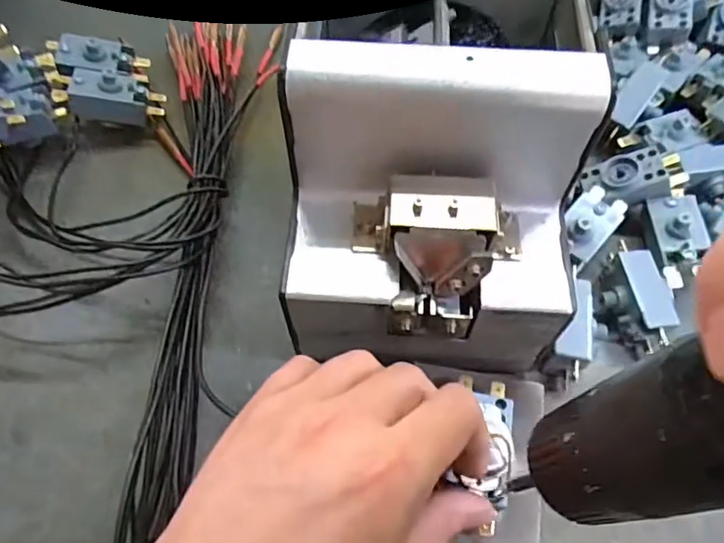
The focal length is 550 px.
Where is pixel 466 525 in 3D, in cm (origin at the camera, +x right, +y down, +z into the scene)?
(4.0, 9.8, 21.1)

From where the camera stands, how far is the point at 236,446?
0.625ft

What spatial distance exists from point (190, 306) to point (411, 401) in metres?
0.144

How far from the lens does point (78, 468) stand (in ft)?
0.904

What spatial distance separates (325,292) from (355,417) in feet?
0.210

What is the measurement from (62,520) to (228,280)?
0.487 ft

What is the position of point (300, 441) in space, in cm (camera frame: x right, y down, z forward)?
(-2.1, 5.7, 18.3)

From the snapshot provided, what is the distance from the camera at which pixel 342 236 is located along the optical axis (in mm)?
248

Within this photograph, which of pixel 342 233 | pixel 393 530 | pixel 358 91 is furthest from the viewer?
pixel 342 233

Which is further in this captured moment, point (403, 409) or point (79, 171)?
point (79, 171)

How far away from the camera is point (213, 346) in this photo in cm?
30.3

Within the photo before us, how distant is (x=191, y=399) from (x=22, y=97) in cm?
23.8

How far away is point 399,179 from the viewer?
0.237 metres

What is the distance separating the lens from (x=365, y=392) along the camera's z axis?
20.3cm

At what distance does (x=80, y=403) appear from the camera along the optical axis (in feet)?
0.949

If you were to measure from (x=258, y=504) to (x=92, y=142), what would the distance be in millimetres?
304

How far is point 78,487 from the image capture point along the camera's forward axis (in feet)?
0.888

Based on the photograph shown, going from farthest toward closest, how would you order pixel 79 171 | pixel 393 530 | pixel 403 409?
pixel 79 171
pixel 403 409
pixel 393 530

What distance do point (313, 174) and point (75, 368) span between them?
0.172 metres

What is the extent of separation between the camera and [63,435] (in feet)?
0.932

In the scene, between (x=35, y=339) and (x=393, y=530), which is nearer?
(x=393, y=530)

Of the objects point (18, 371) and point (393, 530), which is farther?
point (18, 371)

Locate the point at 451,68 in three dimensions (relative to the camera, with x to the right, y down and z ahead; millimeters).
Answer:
(35, -79, 214)
